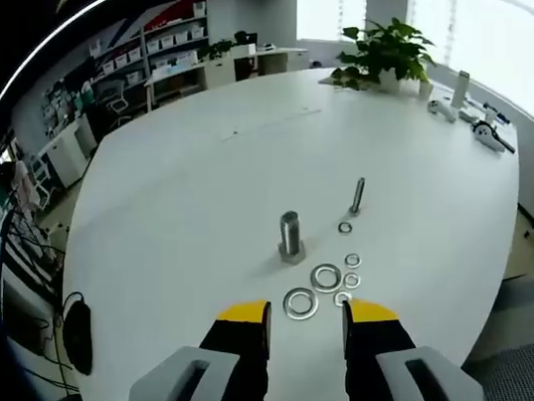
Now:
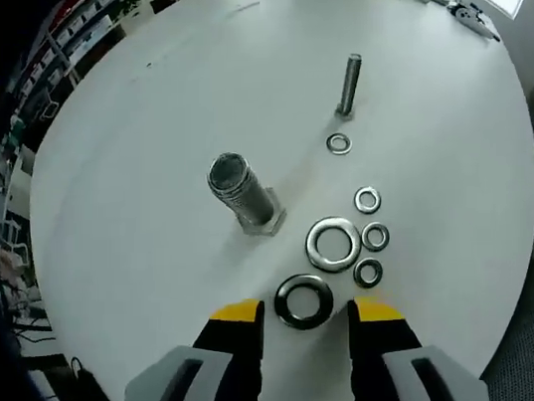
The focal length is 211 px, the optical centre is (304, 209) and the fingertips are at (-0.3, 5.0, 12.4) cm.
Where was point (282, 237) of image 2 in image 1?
[299, 267]
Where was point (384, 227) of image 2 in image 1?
[359, 277]
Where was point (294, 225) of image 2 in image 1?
[308, 263]
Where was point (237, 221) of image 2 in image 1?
[277, 250]
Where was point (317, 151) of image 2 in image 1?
[331, 229]
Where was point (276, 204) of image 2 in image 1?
[302, 248]
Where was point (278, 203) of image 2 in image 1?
[304, 248]
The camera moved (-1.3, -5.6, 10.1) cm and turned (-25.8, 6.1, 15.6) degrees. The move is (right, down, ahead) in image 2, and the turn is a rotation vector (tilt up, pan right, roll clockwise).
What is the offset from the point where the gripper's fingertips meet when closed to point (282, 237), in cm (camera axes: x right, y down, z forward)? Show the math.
Same point in image 1: (299, 267)
Lens distortion: small
With the camera's turn undone = (299, 267) rotated by (25.8, -6.1, -15.6) degrees = (279, 174)
Disparity in y = 174 − 237 = -63 px
Pixels from centre = 174 − 209 = -35 px
Depth = (focal length × move down − pixels from centre × move ahead) / disparity = (211 × (-5.6) − (-35) × 10.1) / (-63) = (-1181.6 − (-353.5)) / (-63) = -828.1 / (-63) = 13.1 cm
Right of the camera = (x − centre x) × depth / focal length = (282 − 304) × 13.1 / 211 = -1.4 cm
Down from the camera = (y − centre y) × depth / focal length = (237 − 209) × 13.1 / 211 = 1.7 cm
From the fingertips = (right, down, depth) − fingertips = (-1.4, 1.7, 13.1) − (-0.3, 5.0, 12.4) = (-1.1, -3.3, 0.7) cm
If I closed now, would that point be between the fingertips? no
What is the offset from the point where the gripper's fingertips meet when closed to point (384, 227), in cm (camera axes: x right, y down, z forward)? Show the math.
Same point in image 1: (359, 277)
Lens distortion: small
With the camera's turn undone = (359, 277) rotated by (25.8, -6.1, -15.6) degrees = (337, 167)
Disparity in y = 167 − 227 = -60 px
Pixels from centre = 167 − 209 = -42 px
Depth = (focal length × move down − pixels from centre × move ahead) / disparity = (211 × (-5.6) − (-42) × 10.1) / (-60) = (-1181.6 − (-424.2)) / (-60) = -757.4 / (-60) = 12.6 cm
Right of the camera ≈ 5.0 cm
Down from the camera ≈ 1.1 cm
From the fingertips = (right, down, depth) − fingertips = (5.0, 1.1, 12.6) − (-0.3, 5.0, 12.4) = (5.3, -3.9, 0.2) cm
If I closed now, would that point be between the fingertips? no
